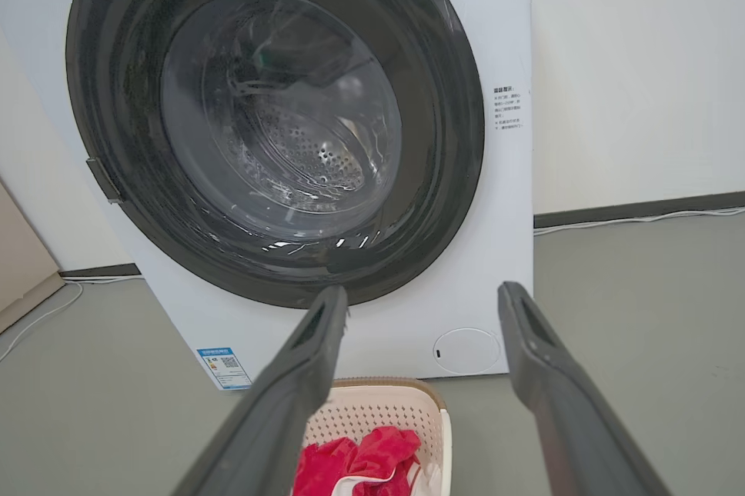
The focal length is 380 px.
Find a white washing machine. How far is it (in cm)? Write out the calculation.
Pixel: (285, 93)
Edge pixels: (83, 171), (530, 171)
Size in the image = 530 - 83 = 447 px
Actual size ~ 56.6 cm
Distance from the camera = focal length * actual size / size in the image = 380 * 56.6 / 447 = 48.1 cm
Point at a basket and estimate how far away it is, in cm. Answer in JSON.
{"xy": [371, 402], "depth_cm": 54.4}
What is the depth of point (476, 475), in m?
0.52
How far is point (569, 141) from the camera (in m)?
0.86
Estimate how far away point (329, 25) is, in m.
0.40
